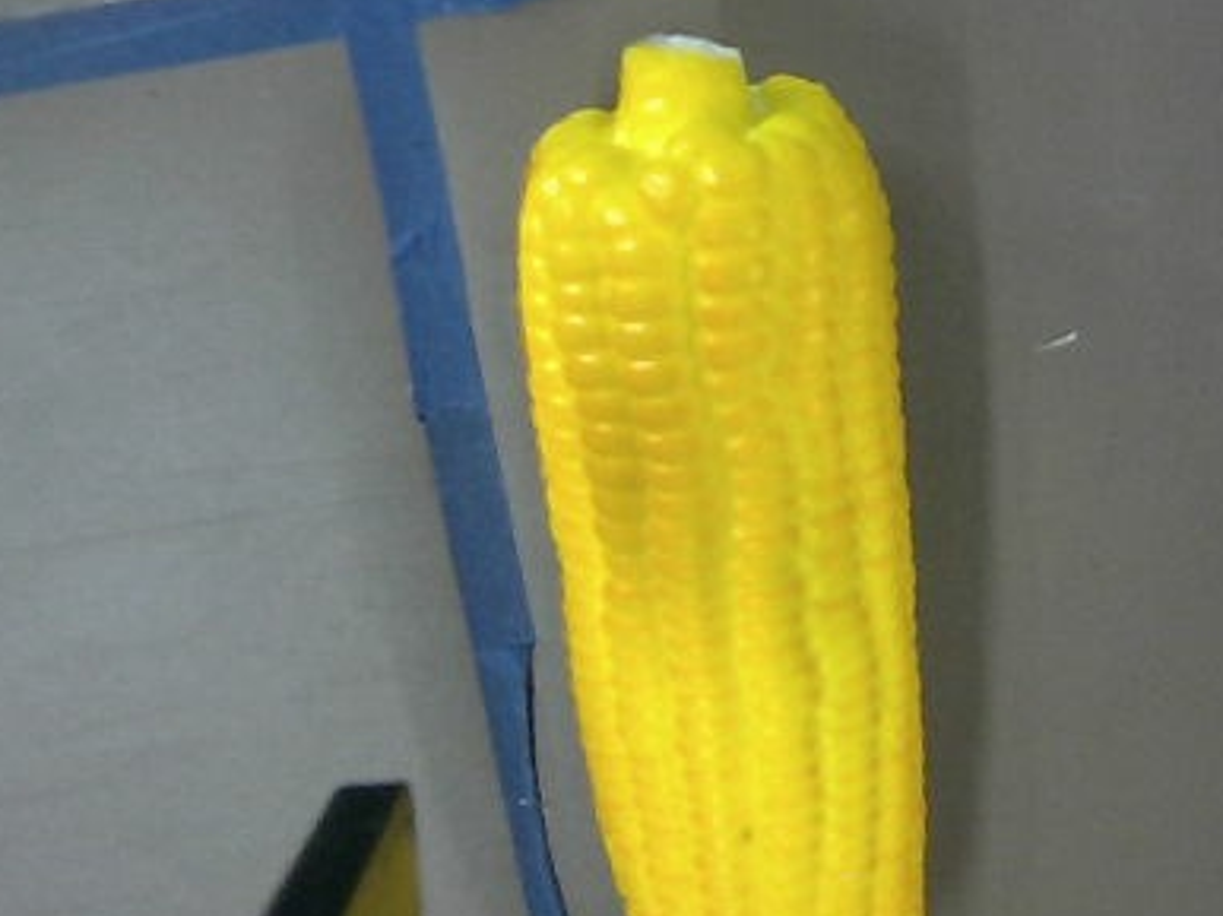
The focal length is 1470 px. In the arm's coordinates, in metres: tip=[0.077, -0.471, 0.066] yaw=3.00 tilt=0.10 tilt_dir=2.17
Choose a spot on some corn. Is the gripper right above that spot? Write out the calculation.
Corn: at (708, 242)
Spot straight below the gripper: (828, 706)
Gap right in the image ~ -0.014 m
Gap up in the image ~ 0.060 m
Image right, in the arm's axes = (cos(yaw), sin(yaw)) = (cos(3.00), sin(3.00)) = (-0.990, 0.141)
Image up, in the arm's axes = (-sin(yaw), cos(yaw)) = (-0.141, -0.990)
Move = gap right * image right + gap up * image up = -0.014 * (-0.990, 0.141) + 0.060 * (-0.141, -0.990) = (0.005, -0.061) m
Target = tip + move = (0.077, -0.471) + (0.005, -0.061) = (0.082, -0.532) m
Length of the move = sqrt(0.005**2 + (-0.061)**2) = 0.061 m
Lined up (within 0.02 m)? 0.061 >= 0.02, so no
